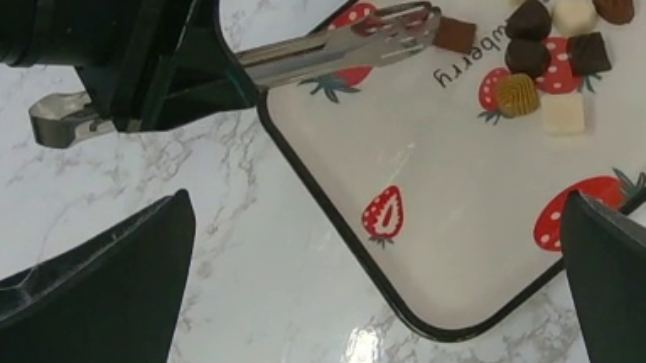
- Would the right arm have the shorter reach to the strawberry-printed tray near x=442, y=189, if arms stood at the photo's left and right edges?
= yes
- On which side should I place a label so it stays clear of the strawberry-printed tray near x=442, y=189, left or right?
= left
